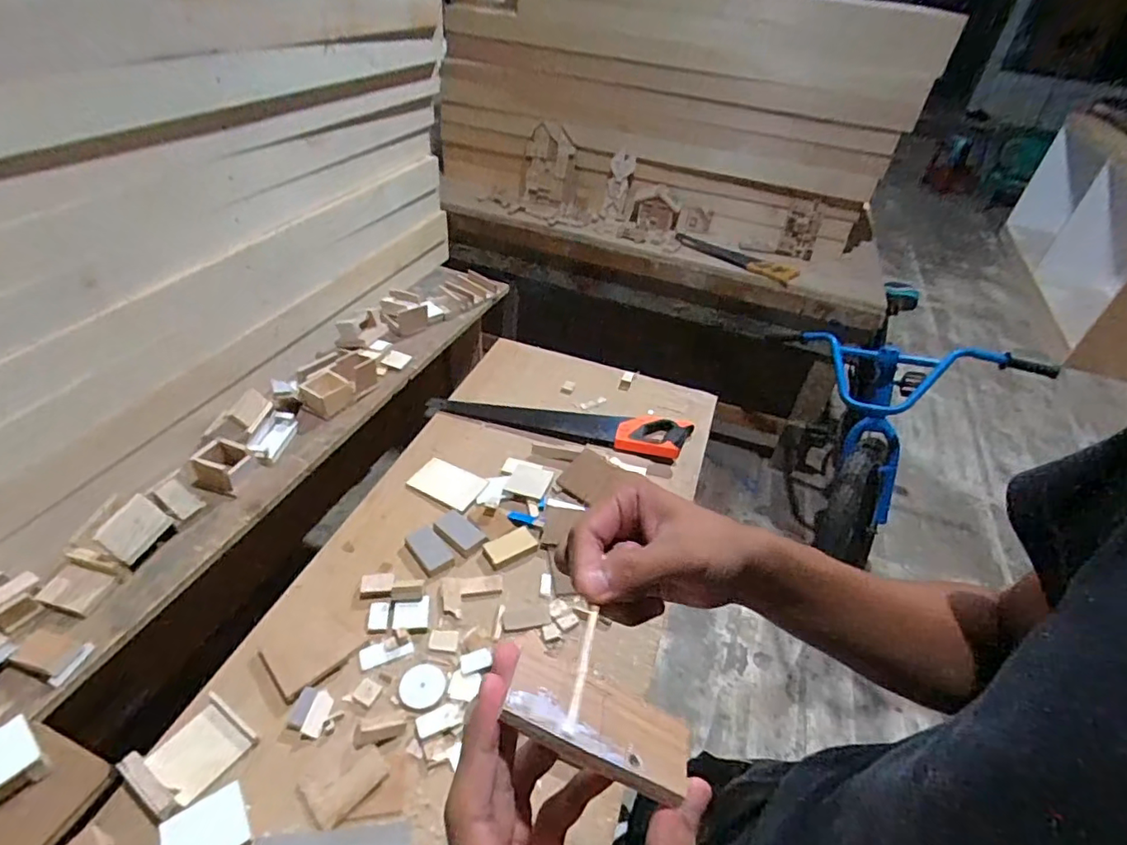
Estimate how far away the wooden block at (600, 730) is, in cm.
23.6
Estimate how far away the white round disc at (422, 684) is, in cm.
71.4
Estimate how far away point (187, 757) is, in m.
0.614
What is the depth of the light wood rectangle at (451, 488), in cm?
98.0
